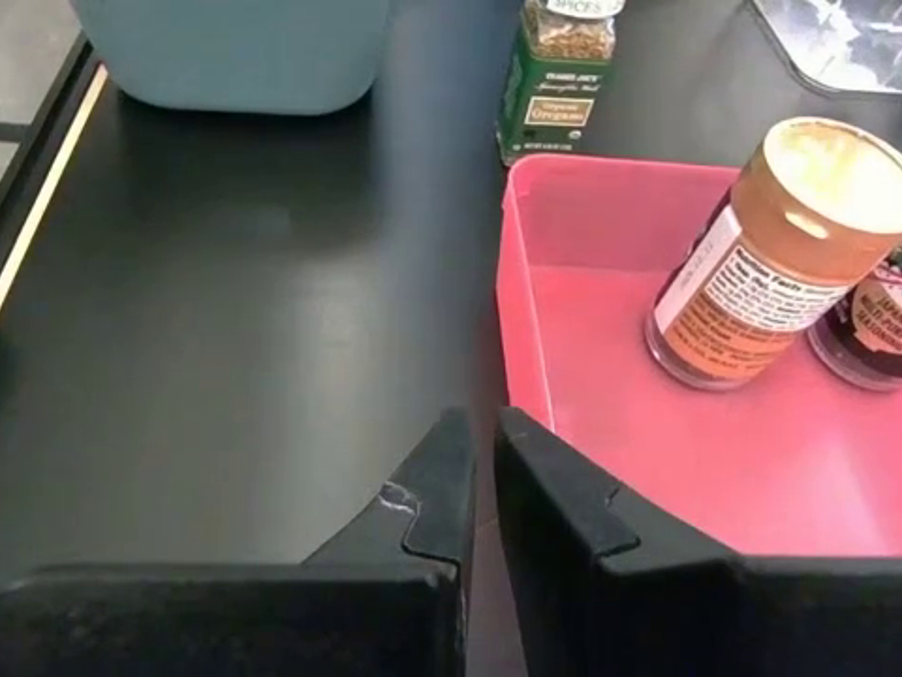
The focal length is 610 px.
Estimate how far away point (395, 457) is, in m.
0.25
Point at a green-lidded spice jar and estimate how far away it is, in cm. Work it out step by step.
Position in the image: (562, 55)
Endpoints: (511, 71), (599, 89)
Size in pixels = sqrt((599 - 511)^2 + (89 - 71)^2) = 90 px
Physical size ≈ 4.7 cm
Distance = focal length * physical size / size in pixels = 610 * 4.7 / 90 = 31.9 cm
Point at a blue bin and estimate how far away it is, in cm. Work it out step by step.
Position in the image: (279, 57)
Endpoints: (102, 57), (380, 57)
Size in pixels = 380 - 102 = 278 px
Physical size ≈ 14.6 cm
Distance = focal length * physical size / size in pixels = 610 * 14.6 / 278 = 32.0 cm
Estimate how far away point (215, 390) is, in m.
0.26
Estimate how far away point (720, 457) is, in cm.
26.9
